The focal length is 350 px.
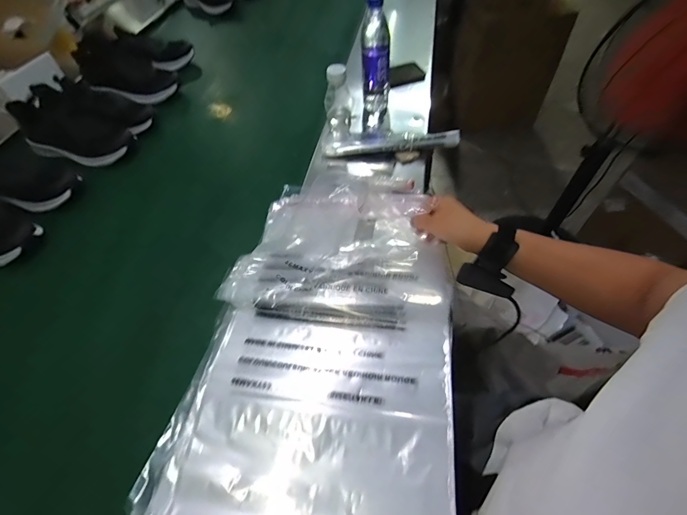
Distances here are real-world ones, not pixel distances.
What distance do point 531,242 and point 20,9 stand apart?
1451mm

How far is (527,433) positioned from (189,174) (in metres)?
0.847

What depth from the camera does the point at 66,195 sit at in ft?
2.307

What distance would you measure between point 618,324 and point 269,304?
0.417 meters

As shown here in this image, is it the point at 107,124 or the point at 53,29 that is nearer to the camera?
the point at 107,124

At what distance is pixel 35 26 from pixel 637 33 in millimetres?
1468

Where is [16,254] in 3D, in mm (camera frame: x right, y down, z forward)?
(-588, -5, 629)

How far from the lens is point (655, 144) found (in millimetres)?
837

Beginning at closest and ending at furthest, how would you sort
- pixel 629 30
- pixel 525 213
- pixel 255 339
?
pixel 255 339, pixel 629 30, pixel 525 213

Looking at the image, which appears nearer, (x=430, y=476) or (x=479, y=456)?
(x=430, y=476)

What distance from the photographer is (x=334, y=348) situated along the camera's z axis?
42.8cm

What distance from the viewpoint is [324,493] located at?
1.134 ft

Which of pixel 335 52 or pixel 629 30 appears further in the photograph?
pixel 335 52

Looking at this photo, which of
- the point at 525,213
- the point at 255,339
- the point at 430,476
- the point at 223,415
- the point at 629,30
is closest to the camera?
the point at 430,476

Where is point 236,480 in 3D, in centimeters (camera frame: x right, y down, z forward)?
(-11.0, 23.0, 36.0)

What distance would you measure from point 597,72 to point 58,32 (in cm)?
140.3

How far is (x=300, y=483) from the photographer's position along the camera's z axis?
0.352 m

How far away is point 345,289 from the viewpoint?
441 mm

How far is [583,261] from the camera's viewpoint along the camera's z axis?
1.314 feet

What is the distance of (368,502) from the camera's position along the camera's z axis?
0.341 meters

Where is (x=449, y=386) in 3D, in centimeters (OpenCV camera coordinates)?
(11.5, 14.1, 38.1)

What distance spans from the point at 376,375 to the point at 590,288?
0.268 metres

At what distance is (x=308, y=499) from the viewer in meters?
0.344
